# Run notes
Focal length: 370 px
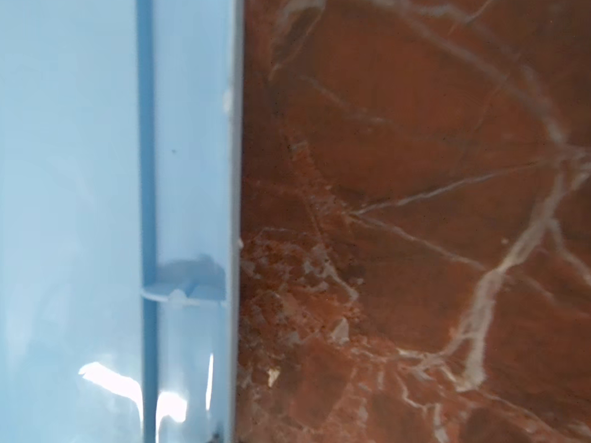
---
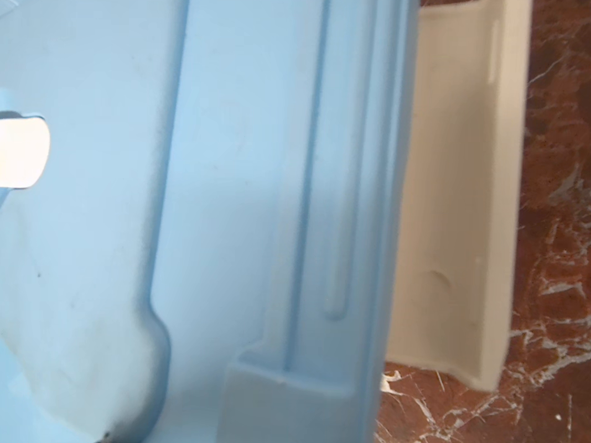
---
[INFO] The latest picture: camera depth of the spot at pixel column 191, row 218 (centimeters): 8.9
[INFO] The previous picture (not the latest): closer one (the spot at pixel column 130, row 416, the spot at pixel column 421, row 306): spot at pixel column 130, row 416
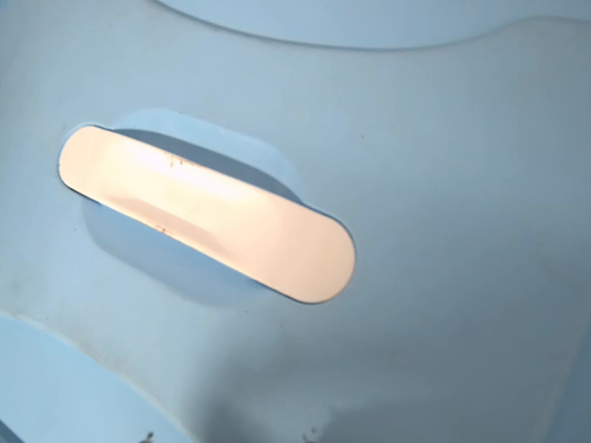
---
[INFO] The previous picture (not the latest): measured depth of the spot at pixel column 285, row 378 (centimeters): 7.3
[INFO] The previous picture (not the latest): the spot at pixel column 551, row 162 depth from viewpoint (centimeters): 23.1
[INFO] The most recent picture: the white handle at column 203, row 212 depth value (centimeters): 11.7
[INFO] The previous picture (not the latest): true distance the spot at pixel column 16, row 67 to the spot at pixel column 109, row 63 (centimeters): 5.6
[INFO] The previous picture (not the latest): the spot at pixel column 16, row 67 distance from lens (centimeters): 13.1
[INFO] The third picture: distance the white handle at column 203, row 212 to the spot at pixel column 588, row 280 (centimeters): 9.7
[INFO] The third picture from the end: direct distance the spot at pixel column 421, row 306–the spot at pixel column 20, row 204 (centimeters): 14.3
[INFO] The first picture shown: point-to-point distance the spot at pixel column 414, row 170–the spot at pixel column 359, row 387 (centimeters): 7.5
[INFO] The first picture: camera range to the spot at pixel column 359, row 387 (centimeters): 14.2
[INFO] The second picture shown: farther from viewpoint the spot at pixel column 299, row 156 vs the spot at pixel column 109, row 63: spot at pixel column 109, row 63
